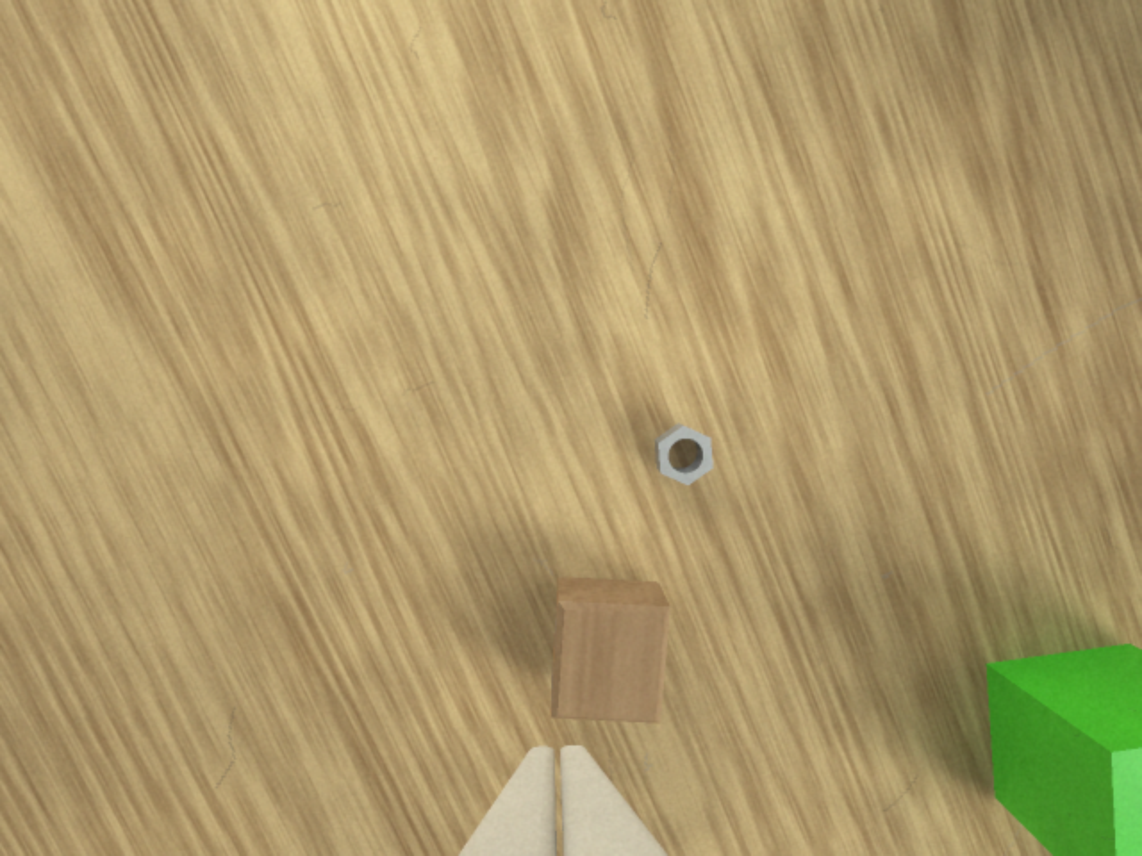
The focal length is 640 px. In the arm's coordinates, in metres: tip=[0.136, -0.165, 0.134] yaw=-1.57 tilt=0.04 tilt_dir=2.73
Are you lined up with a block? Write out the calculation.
Block: pixel (609, 650)
Spot straight below the gripper: (557, 662)
Gap right in the image ~ 0.012 m
Gap up in the image ~ 0.003 m
Image right, in the arm's axes = (cos(yaw), sin(yaw)) = (cos(-1.57), sin(-1.57)) = (0.001, -1.000)
Image up, in the arm's axes = (-sin(yaw), cos(yaw)) = (1.000, 0.001)
Move = gap right * image right + gap up * image up = 0.012 * (0.001, -1.000) + 0.003 * (1.000, 0.001) = (0.003, -0.012) m
Goal = tip + move = (0.136, -0.165) + (0.003, -0.012) = (0.139, -0.177) m
Length of the move = sqrt(0.003**2 + (-0.012)**2) = 0.012 m
Lined up (within 0.02 m)? 0.012 < 0.02, so yes
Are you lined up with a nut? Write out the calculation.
Nut: pixel (696, 466)
Spot straight below the gripper: (557, 662)
Gap right in the image ~ 0.035 m
Gap up in the image ~ 0.043 m
Image right, in the arm's axes = (cos(yaw), sin(yaw)) = (cos(-1.57), sin(-1.57)) = (0.001, -1.000)
Image up, in the arm's axes = (-sin(yaw), cos(yaw)) = (1.000, 0.001)
Move = gap right * image right + gap up * image up = 0.035 * (0.001, -1.000) + 0.043 * (1.000, 0.001) = (0.043, -0.035) m
Goal = tip + move = (0.136, -0.165) + (0.043, -0.035) = (0.179, -0.200) m
Length of the move = sqrt(0.043**2 + (-0.035)**2) = 0.055 m
Lined up (within 0.02 m)? 0.055 >= 0.02, so no
